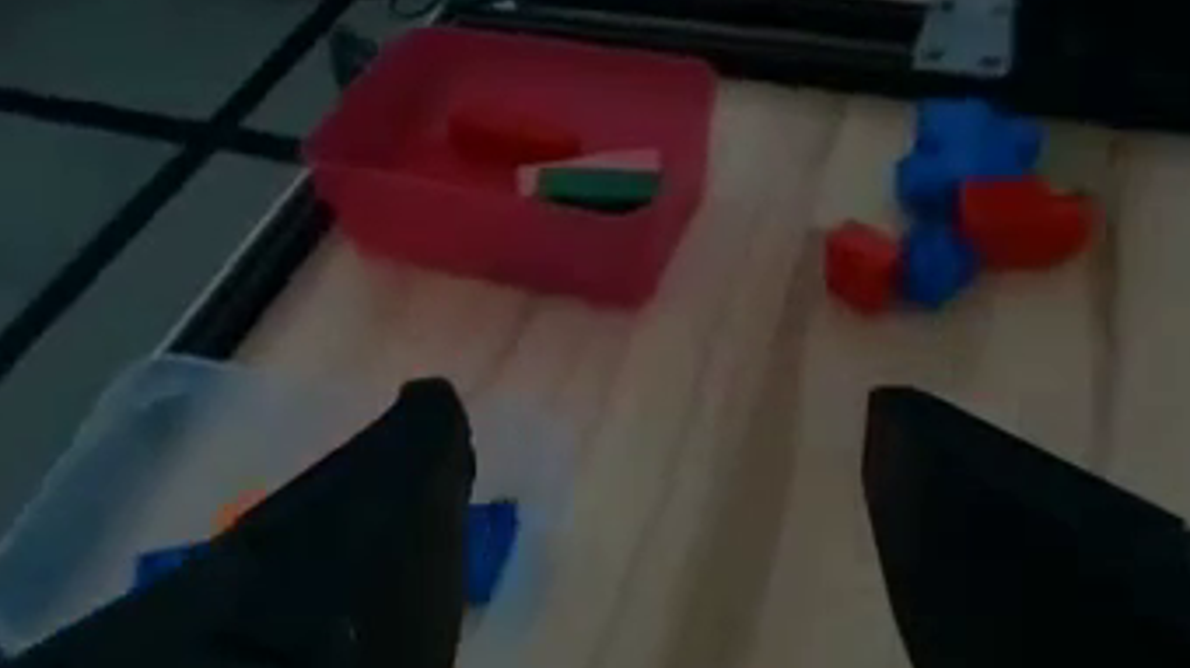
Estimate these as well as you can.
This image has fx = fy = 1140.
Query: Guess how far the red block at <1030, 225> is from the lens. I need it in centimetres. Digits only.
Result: 52.3
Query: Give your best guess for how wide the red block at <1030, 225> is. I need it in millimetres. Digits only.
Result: 41
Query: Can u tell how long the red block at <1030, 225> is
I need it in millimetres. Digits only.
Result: 66
